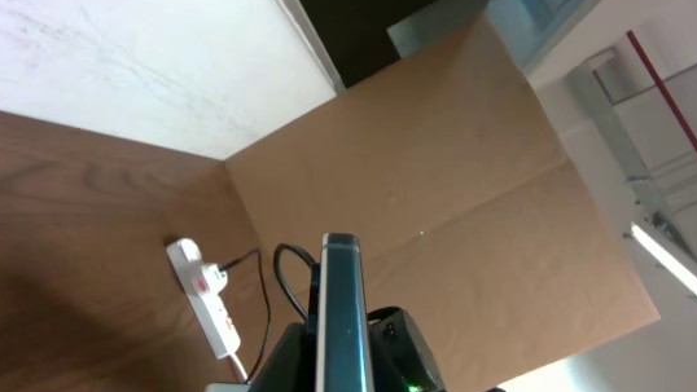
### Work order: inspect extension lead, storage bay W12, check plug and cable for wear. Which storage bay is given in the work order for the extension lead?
Bay W12.

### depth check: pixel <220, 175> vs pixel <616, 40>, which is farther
pixel <616, 40>

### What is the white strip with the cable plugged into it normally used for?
It is used to supply mains power to several electrical devices from one outlet.

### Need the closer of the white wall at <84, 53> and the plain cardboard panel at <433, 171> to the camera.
white wall

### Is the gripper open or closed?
I can't tell for sure, because the gripper is seen edge-on and no clear gap between its jaws is visible.

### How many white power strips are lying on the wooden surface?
Just one.

